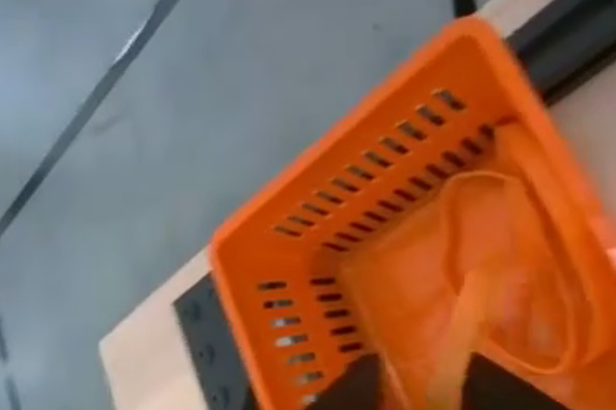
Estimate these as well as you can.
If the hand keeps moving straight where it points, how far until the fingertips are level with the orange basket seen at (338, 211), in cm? 8
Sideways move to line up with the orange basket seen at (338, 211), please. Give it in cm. left by 2
